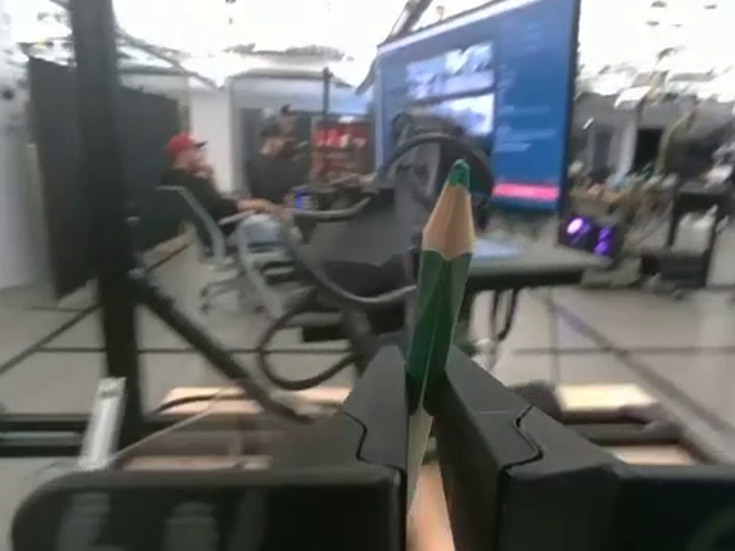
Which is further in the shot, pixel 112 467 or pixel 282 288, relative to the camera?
pixel 282 288

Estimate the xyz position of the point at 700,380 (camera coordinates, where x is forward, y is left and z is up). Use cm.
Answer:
(292.6, -198.2, -62.4)

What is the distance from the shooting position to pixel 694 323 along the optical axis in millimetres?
3818

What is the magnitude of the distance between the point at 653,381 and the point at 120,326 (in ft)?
10.21

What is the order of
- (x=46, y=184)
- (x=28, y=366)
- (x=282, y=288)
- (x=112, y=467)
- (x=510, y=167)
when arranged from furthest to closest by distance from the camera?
(x=46, y=184), (x=28, y=366), (x=282, y=288), (x=510, y=167), (x=112, y=467)

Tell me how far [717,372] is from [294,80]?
404.2 centimetres

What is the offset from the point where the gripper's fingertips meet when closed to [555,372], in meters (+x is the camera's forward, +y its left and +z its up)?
(2.853, -1.110, -0.562)

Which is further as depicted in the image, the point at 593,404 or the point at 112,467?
the point at 593,404

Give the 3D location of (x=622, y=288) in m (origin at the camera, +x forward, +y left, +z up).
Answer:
(4.690, -2.419, -0.123)

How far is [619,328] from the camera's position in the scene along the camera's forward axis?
3684mm

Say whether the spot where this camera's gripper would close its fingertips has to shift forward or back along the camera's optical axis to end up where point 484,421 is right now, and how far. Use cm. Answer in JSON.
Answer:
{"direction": "back", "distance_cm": 3.6}

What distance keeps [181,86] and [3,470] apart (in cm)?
483.6

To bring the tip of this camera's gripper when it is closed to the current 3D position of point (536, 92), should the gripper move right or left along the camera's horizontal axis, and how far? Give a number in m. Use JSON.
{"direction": "right", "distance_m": 0.307}

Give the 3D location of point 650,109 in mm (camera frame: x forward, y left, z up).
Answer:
(4656, -2668, 1570)

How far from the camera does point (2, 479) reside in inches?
22.41

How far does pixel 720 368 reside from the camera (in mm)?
3068

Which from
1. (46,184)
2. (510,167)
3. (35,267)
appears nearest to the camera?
(510,167)

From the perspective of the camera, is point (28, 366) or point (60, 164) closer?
point (28, 366)

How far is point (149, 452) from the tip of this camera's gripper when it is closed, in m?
0.62

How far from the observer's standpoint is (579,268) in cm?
116.7

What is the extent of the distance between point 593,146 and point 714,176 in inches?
41.91

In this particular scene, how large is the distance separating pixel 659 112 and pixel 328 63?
10.272 feet

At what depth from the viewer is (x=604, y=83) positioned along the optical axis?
4692 mm

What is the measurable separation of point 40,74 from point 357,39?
2.48 meters

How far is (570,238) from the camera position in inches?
195.48

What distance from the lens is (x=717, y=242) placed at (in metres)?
4.61

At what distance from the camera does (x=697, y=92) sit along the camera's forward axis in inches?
179.07
